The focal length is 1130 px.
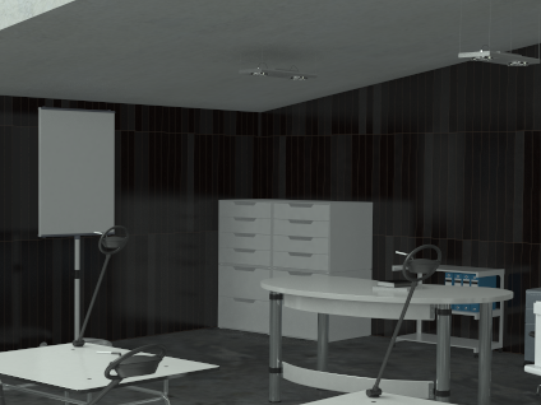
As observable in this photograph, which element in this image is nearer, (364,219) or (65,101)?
(65,101)

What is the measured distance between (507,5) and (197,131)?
3.52 metres

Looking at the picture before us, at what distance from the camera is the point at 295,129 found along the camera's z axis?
10.4 metres

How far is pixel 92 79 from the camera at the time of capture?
829 cm

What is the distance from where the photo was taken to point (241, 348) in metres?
9.09

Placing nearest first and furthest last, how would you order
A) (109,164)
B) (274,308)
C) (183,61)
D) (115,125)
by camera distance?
1. (274,308)
2. (183,61)
3. (109,164)
4. (115,125)

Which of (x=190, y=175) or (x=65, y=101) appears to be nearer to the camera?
(x=65, y=101)

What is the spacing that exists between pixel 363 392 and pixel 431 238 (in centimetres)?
555

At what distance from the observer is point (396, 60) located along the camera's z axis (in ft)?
28.9

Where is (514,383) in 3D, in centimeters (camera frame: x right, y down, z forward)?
(165, 123, 764)

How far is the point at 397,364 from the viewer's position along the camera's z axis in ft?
27.4

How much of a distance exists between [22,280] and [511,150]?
3933mm

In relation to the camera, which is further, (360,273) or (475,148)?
(360,273)

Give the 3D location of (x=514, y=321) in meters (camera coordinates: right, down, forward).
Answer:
(1.92, 0.94, 8.91)

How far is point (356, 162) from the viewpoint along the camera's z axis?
991 cm

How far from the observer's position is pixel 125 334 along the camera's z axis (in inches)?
374

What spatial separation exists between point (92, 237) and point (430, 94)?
3021 millimetres

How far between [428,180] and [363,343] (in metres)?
1.46

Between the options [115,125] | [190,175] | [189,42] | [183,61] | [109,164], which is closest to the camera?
[189,42]

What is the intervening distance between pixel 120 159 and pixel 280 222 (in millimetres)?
1465

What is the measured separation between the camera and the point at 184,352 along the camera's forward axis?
8866 millimetres

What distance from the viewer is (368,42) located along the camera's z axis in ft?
26.4

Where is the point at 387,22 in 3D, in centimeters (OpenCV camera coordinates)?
(77, -119, 746)
